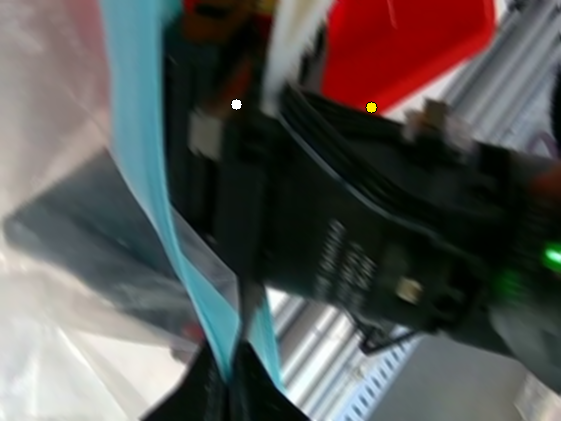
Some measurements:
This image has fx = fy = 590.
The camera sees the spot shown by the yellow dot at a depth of 369 mm.
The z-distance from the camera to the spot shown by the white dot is 141 mm.
